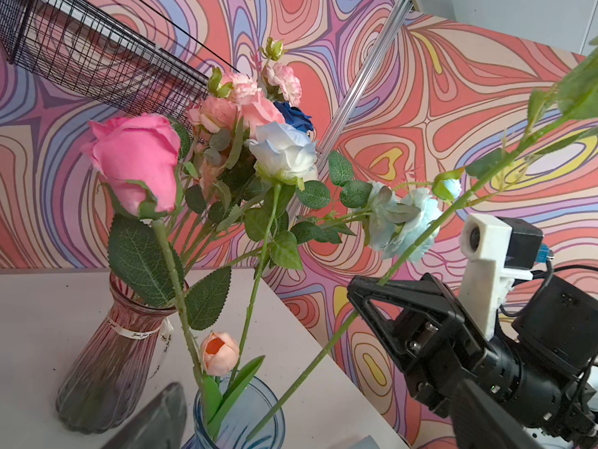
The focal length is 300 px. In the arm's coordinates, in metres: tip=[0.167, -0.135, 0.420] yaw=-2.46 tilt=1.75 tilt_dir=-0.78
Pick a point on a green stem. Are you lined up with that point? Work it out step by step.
Green stem: pixel (158, 225)
Where the gripper would land, going straight down: below the image
Gap right in the image: about -0.101 m
Gap up in the image: about 0.115 m
Image right, in the arm's axes = (cos(yaw), sin(yaw)) = (cos(-2.46), sin(-2.46)) = (-0.777, -0.630)
Image up, in the arm's axes = (-sin(yaw), cos(yaw)) = (0.630, -0.777)
Move = gap right * image right + gap up * image up = -0.101 * (-0.777, -0.630) + 0.115 * (0.630, -0.777) = (0.151, -0.026) m
Target = tip + move = (0.167, -0.135) + (0.151, -0.026) = (0.318, -0.161) m
Distance to move = sqrt(0.151^2 + (-0.026)^2) = 0.153 m
Lined up (within 0.02 m)? 0.153 >= 0.02, so no
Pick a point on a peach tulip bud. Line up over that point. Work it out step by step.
Peach tulip bud: pixel (218, 346)
Where the gripper would land, going straight down: below the image
Gap right in the image: about -0.028 m
Gap up in the image: about 0.139 m
Image right, in the arm's axes = (cos(yaw), sin(yaw)) = (cos(-2.46), sin(-2.46)) = (-0.777, -0.630)
Image up, in the arm's axes = (-sin(yaw), cos(yaw)) = (0.630, -0.777)
Move = gap right * image right + gap up * image up = -0.028 * (-0.777, -0.630) + 0.139 * (0.630, -0.777) = (0.109, -0.090) m
Target = tip + move = (0.167, -0.135) + (0.109, -0.090) = (0.276, -0.225) m
Distance to move = sqrt(0.109^2 + (-0.090)^2) = 0.141 m
Already lined up (within 0.02 m)? 0.141 >= 0.02, so no
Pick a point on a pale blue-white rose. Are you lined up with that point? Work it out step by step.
Pale blue-white rose: pixel (282, 148)
Where the gripper would land, going straight down: below the image
Gap right in the image: about -0.065 m
Gap up in the image: about 0.234 m
Image right, in the arm's axes = (cos(yaw), sin(yaw)) = (cos(-2.46), sin(-2.46)) = (-0.777, -0.630)
Image up, in the arm's axes = (-sin(yaw), cos(yaw)) = (0.630, -0.777)
Move = gap right * image right + gap up * image up = -0.065 * (-0.777, -0.630) + 0.234 * (0.630, -0.777) = (0.198, -0.141) m
Target = tip + move = (0.167, -0.135) + (0.198, -0.141) = (0.365, -0.276) m
Distance to move = sqrt(0.198^2 + (-0.141)^2) = 0.243 m
Lined up (within 0.02 m)? 0.243 >= 0.02, so no
